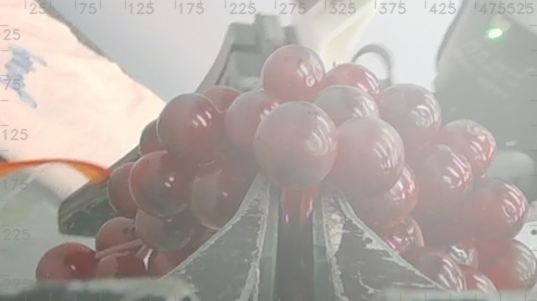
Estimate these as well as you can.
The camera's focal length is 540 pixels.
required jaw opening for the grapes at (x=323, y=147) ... 0.02 meters
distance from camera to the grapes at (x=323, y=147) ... 0.12 meters
